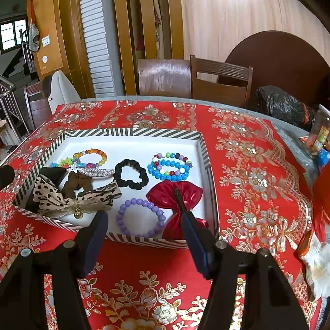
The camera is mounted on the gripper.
How far from the camera would you say the rhinestone clip seen at (97,172) is?
A: 53.0 centimetres B: 13.2 centimetres C: 26.4 centimetres D: 6.6 centimetres
C
how far away is the rhinestone clip seen at (97,172) from the point at (62,67)
A: 196.8 centimetres B: 113.7 centimetres C: 340.8 centimetres
B
The leopard bow seen at (66,200) vs the striped-rim white tray seen at (130,132): is the first one farther from the camera?
A: Yes B: No
B
So how far is the striped-rim white tray seen at (130,132) from the leopard bow seen at (66,200)?
A: 12.0 centimetres B: 19.4 centimetres C: 7.4 centimetres
B
Which of the two, the point at (185,268) or the point at (62,67), is further from the camera?
A: the point at (62,67) B: the point at (185,268)
A
